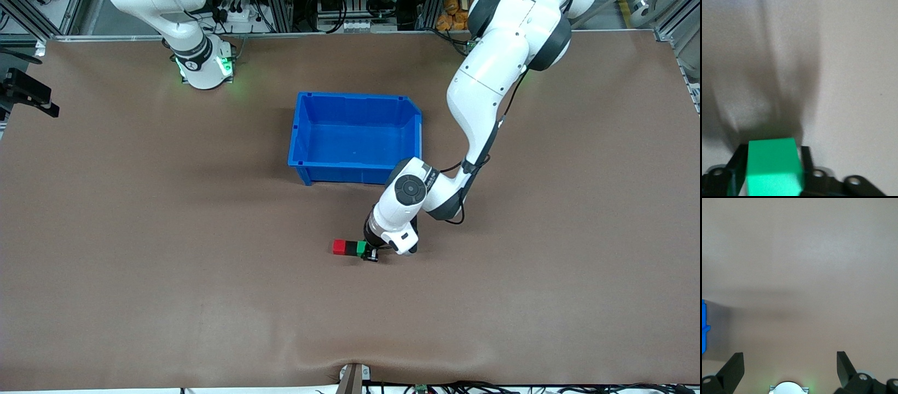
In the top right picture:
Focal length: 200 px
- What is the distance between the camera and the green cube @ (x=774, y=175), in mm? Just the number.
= 119
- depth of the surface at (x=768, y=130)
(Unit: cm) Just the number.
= 16.2
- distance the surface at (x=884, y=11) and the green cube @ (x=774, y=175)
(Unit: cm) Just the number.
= 13.3
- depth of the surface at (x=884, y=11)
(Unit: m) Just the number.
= 0.144
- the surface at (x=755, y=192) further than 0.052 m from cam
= yes
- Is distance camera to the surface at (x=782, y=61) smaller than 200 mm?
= yes
